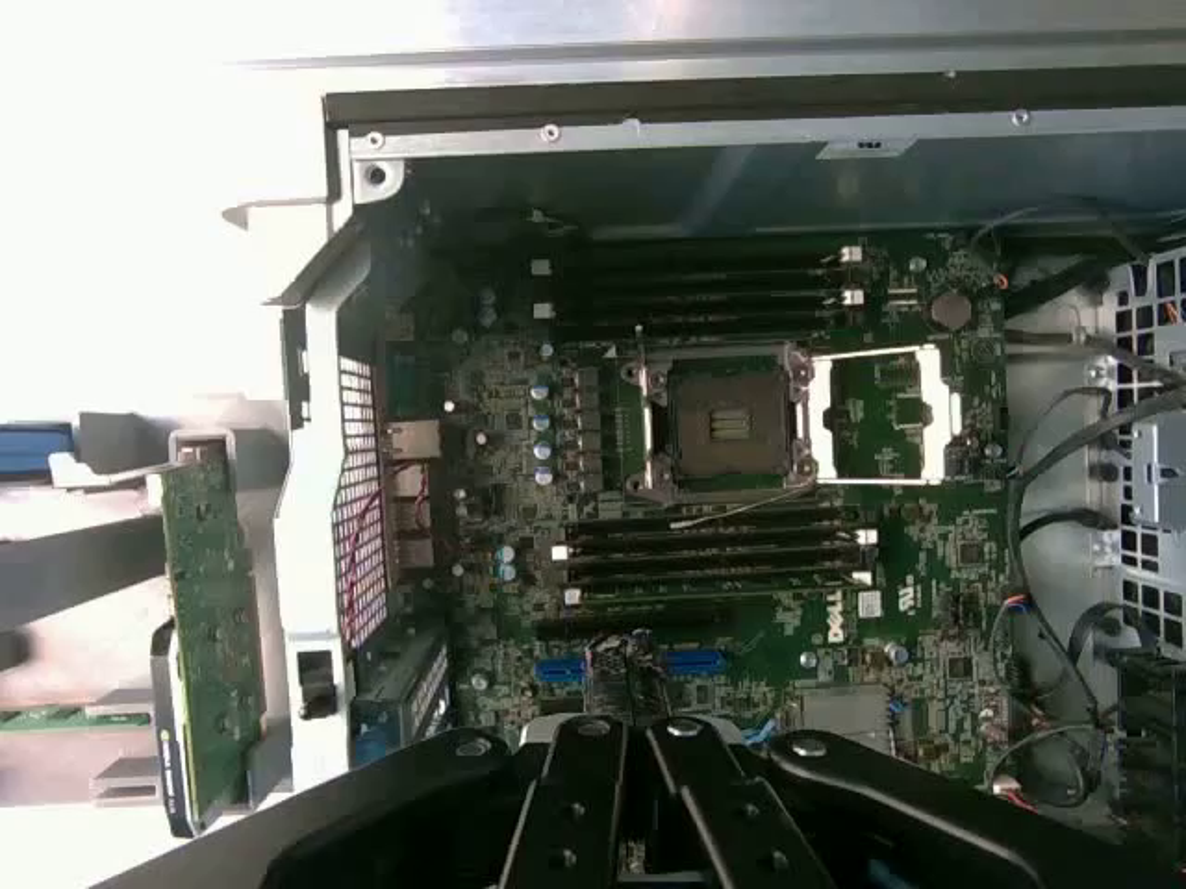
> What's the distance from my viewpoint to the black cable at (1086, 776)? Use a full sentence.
The estimated depth of the black cable at (1086, 776) from the camera is 14.1 in.
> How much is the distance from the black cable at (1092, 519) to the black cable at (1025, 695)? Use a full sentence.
Going straight from the black cable at (1092, 519) to the black cable at (1025, 695) covers 3.9 in.
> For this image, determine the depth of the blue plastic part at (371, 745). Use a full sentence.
From the lens, the blue plastic part at (371, 745) is about 9.5 in away.
